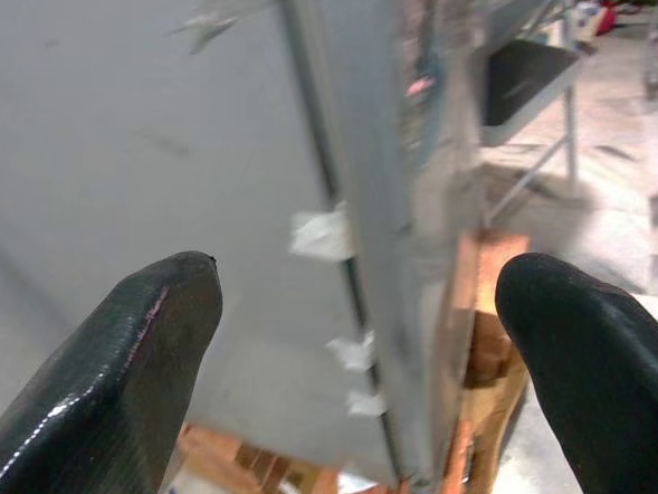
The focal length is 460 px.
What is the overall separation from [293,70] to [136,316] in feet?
0.490

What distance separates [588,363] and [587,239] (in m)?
1.182

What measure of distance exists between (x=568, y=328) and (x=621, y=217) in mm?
1269

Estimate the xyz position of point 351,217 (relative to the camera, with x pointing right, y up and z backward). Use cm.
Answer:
(1.2, 1.6, -24.2)

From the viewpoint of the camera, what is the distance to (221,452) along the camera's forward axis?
28.13 inches

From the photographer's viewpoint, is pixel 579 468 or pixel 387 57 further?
pixel 387 57

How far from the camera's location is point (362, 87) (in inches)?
7.43

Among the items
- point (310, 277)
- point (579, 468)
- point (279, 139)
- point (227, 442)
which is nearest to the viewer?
point (579, 468)

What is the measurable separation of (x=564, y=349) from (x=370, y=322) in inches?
9.32

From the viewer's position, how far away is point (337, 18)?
0.556ft

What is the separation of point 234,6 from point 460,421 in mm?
743

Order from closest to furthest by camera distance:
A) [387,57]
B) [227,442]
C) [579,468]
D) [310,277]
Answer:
[579,468]
[387,57]
[310,277]
[227,442]

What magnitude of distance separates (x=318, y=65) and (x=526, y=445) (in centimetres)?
80.6

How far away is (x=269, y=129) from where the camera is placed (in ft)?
0.717

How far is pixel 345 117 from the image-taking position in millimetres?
200

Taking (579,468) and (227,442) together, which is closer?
(579,468)

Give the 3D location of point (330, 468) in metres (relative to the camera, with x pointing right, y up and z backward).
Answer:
(0.002, -0.301, -0.613)

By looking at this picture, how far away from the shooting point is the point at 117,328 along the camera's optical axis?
0.213ft

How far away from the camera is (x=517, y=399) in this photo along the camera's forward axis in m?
0.784

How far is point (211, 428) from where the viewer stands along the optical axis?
0.713 meters

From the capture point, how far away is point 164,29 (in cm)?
19.9

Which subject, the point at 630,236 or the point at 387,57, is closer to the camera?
the point at 387,57

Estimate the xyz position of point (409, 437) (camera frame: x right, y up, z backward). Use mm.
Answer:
(78, -186, -439)
